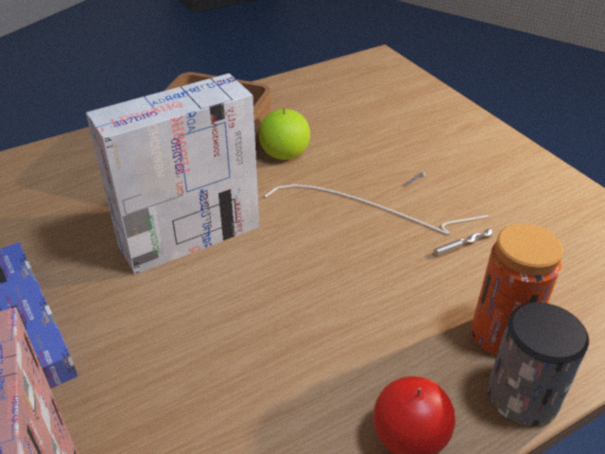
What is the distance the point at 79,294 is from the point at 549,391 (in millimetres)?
537

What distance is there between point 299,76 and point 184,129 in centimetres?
51.9

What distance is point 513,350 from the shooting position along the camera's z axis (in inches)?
24.06

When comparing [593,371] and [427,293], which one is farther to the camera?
[427,293]

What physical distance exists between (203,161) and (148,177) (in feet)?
0.22

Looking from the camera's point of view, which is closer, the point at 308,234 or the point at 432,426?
the point at 432,426

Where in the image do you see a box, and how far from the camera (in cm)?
[178,169], 76.0 cm

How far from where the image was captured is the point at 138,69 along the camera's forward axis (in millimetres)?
2977

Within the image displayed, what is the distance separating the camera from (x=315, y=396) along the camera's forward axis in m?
0.69

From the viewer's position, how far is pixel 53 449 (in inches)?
19.66

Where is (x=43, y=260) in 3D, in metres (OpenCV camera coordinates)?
(-0.331, 0.043, 0.838)

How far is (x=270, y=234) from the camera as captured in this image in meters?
0.88

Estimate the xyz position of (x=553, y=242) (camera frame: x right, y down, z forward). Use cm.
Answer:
(25.0, 1.6, 65.4)

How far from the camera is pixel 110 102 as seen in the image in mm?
2756

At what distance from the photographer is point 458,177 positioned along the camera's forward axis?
97.5cm

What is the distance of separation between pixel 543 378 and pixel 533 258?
114mm

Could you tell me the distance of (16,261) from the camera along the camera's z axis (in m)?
0.78

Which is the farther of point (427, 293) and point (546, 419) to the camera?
point (427, 293)
